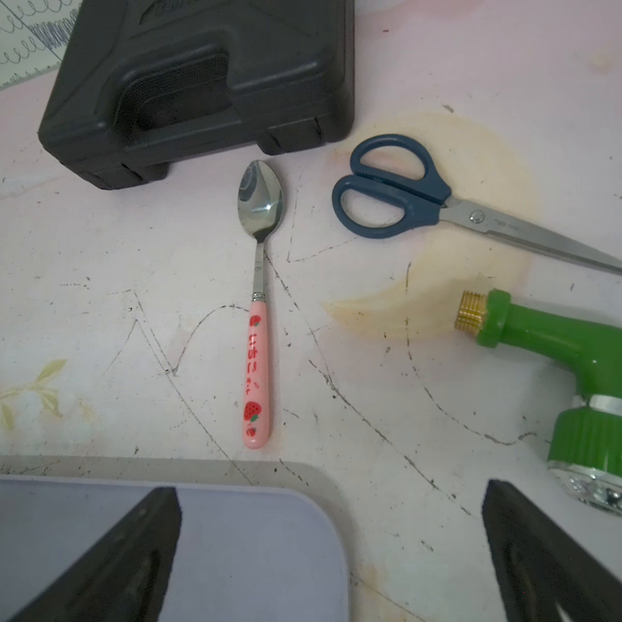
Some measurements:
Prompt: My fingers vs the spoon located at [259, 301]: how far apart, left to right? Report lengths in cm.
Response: 4.5 to the left

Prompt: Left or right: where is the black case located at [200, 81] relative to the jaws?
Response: left

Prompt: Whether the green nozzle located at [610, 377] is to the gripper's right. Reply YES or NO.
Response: YES

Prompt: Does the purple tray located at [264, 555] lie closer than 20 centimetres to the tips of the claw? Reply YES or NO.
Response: YES

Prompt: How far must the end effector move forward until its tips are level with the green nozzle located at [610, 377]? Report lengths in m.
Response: 0.055

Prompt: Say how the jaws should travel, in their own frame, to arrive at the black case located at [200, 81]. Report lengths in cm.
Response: 9.2 to the left, 11.1 up and 22.2 forward

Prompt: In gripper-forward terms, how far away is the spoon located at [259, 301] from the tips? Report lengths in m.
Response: 0.136

